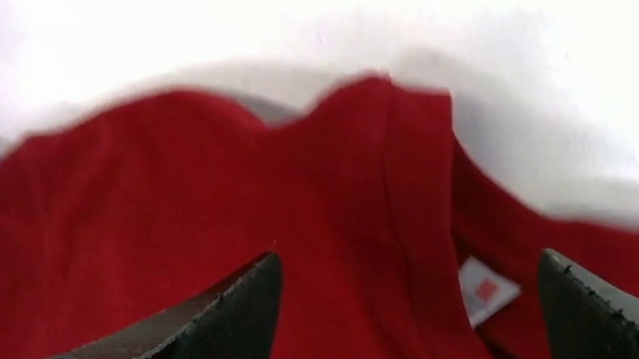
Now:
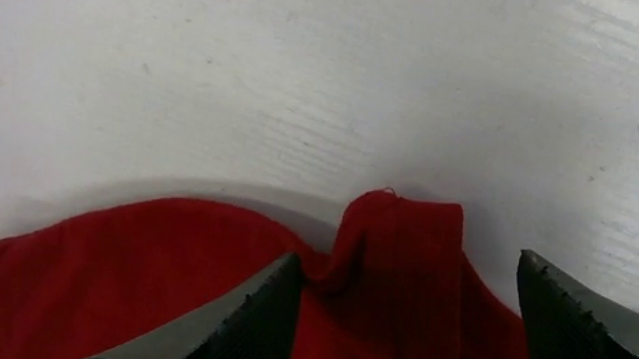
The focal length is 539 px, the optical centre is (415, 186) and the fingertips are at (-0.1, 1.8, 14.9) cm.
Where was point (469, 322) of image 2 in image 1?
[460, 195]
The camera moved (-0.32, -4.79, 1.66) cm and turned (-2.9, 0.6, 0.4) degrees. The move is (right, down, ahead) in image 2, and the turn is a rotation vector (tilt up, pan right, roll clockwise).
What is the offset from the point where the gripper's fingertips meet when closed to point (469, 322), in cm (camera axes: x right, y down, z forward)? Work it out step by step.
Same point in image 1: (460, 195)
Lens distortion: small
Without the rotation = (460, 195) rotated by (2.9, -0.6, -0.4) degrees = (454, 167)
Disparity in y = 167 - 322 = -155 px
Pixels from centre = 167 - 186 = -19 px
Depth = (focal length · move down - pixels from centre · move ahead) / disparity = (539 · (-4.79) - (-19) · 1.66) / (-155) = (-2581.81 - (-31.54)) / (-155) = -2550.27 / (-155) = 16.5 cm
Right of the camera = (x - centre x) · depth / focal length = (469 - 415) · 16.5 / 539 = 1.7 cm
Down from the camera = (y - centre y) · depth / focal length = (322 - 186) · 16.5 / 539 = 4.2 cm
Offset = (right, down, depth) - fingertips = (1.7, 4.2, 16.5) - (-0.1, 1.8, 14.9) = (1.8, 2.4, 1.6) cm
Between the fingers? no
